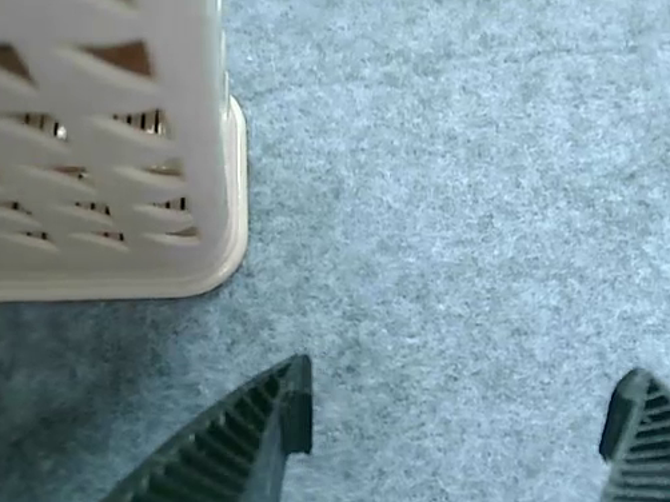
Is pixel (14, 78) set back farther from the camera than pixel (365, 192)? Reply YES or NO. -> NO.
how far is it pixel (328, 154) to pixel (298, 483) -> 0.098 meters.
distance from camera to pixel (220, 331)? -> 0.166 meters.
